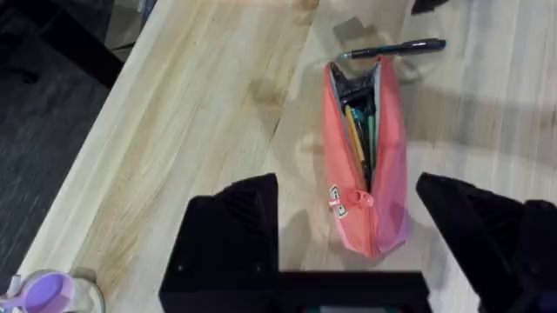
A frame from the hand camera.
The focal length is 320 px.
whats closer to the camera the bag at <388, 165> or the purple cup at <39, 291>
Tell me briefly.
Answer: Should be the bag.
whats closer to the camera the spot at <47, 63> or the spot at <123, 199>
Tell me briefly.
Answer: Should be the spot at <123, 199>.
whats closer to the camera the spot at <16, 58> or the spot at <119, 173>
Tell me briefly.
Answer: Should be the spot at <119, 173>.
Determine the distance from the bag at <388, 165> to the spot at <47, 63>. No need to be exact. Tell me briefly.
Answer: roughly 230 centimeters
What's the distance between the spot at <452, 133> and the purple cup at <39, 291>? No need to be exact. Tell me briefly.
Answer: 55 centimeters
